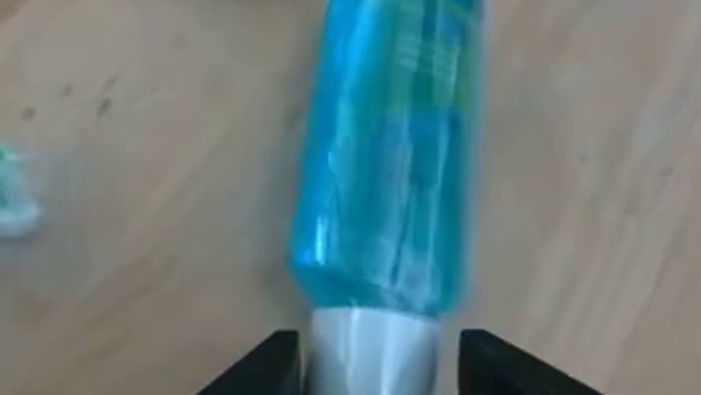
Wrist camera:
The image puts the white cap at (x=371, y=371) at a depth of 10 centimetres.
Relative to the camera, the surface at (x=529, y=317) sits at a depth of 13 centimetres.
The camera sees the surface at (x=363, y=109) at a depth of 11 centimetres.
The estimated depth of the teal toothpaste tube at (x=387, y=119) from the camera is 11 centimetres.
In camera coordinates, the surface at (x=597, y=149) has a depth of 15 centimetres.
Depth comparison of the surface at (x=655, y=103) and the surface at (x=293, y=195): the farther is the surface at (x=655, y=103).
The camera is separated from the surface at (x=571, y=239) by 14 centimetres.
